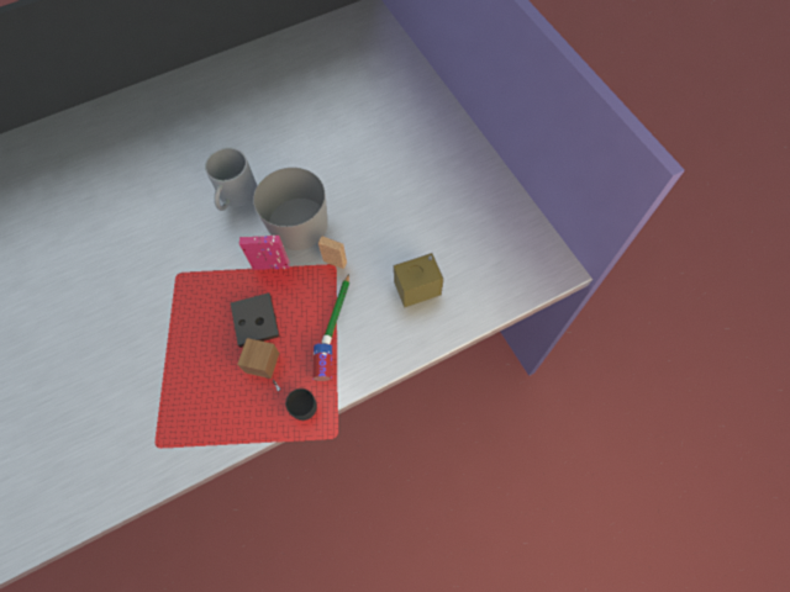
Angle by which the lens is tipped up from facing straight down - 25 deg
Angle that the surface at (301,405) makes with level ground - 0 deg
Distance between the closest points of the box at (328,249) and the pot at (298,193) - 2.8 cm
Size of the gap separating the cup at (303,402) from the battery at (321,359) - 2.4 cm
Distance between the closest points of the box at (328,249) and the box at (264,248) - 6.7 cm
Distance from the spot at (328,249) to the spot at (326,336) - 16.1 cm
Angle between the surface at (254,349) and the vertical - 90 deg
